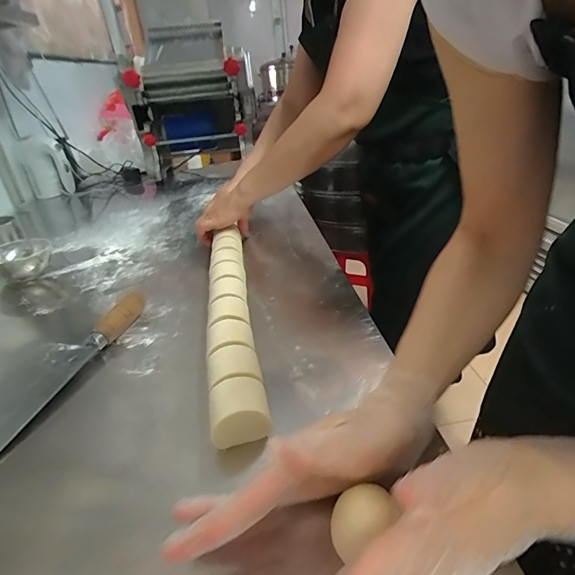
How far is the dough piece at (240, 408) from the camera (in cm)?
35.8
